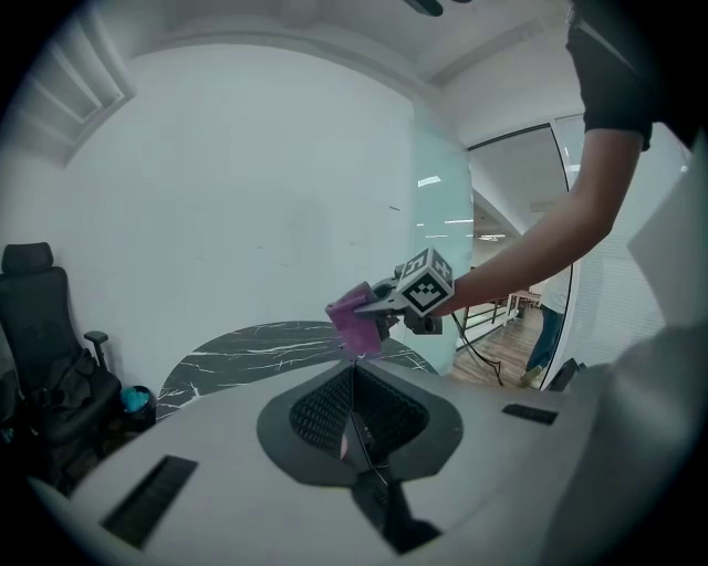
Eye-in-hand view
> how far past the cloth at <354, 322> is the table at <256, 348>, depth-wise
0.166 m.
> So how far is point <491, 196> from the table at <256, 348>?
3.088 m.
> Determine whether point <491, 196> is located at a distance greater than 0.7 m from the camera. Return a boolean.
True
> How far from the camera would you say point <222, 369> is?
0.371 m.
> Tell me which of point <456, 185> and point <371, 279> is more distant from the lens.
Point <456, 185>.
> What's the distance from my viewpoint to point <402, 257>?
1.060 m.
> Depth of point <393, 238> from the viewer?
1.014 m.
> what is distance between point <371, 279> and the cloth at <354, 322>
0.656 m.
